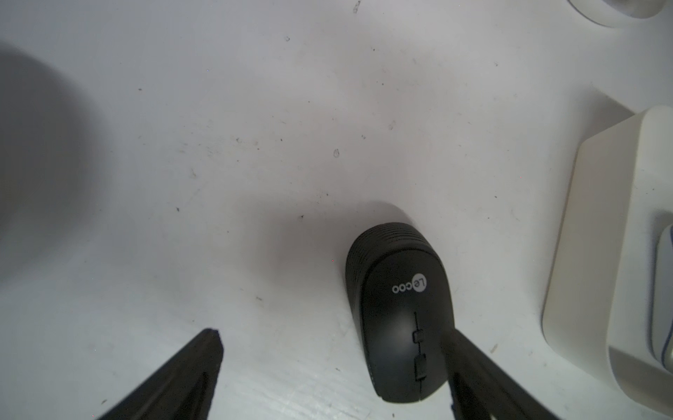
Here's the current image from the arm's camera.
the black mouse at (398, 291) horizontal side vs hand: Right
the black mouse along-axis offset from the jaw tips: 1.3 inches
